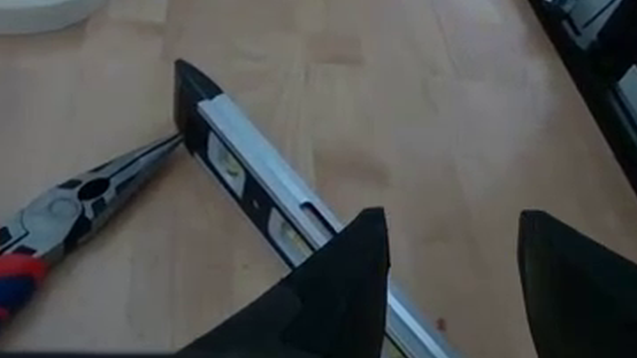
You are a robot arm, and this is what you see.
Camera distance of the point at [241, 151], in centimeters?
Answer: 26.6 centimeters.
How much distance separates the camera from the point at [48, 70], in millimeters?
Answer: 325 millimeters.
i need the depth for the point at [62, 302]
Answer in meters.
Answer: 0.248 meters.
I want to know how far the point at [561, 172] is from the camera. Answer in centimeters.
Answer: 35.2 centimeters.
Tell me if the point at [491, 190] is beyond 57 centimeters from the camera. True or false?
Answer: False.
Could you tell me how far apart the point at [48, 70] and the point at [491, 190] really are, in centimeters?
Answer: 25.5 centimeters.
